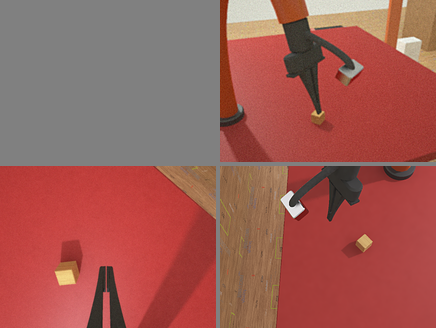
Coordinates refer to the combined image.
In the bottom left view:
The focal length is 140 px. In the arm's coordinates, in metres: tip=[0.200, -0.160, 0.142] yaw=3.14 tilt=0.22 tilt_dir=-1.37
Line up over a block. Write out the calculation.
Block: at (67, 273)
Going straight down, the gripper lands at: (108, 235)
Offset right in the picture ≈ -0.065 m
Offset up in the picture ≈ -0.055 m
Picture right, in the arm's axes = (cos(yaw), sin(yaw)) = (cos(3.14), sin(3.14)) = (-1.000, 0.002)
Picture up, in the arm's axes = (-sin(yaw), cos(yaw)) = (-0.002, -1.000)
Move = offset right × picture right + offset up × picture up = -0.065 × (-1.000, 0.002) + (-0.055) × (-0.002, -1.000) = (0.065, 0.055) m
Target = tip + move = (0.200, -0.160) + (0.065, 0.055) = (0.265, -0.105) m
Length of the move = √(0.065² + 0.055²) = 0.085 m
Already lined up (within 0.02 m)? 0.085 ≥ 0.02, so no
